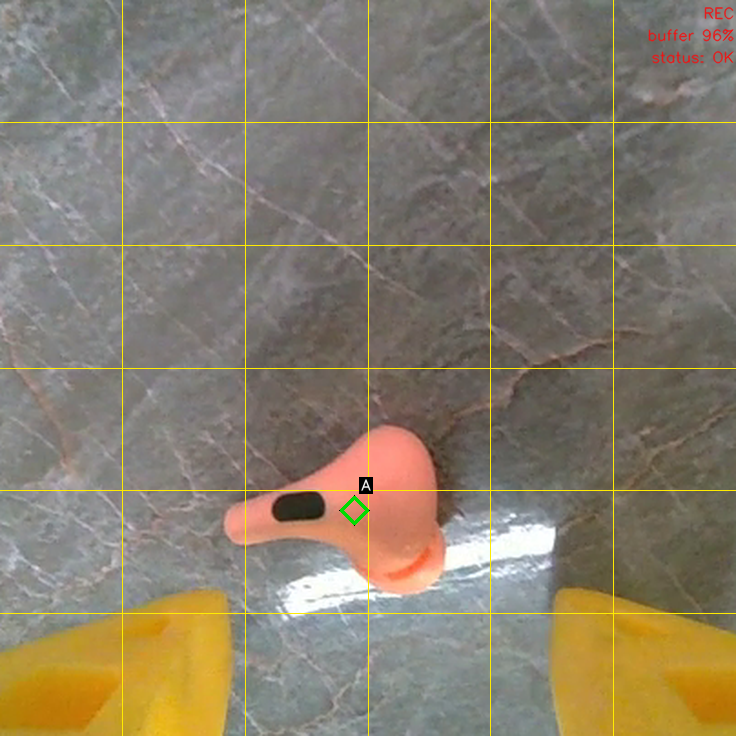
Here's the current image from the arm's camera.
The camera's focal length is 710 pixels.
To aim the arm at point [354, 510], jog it 0.5cm left and 1.7cm up.
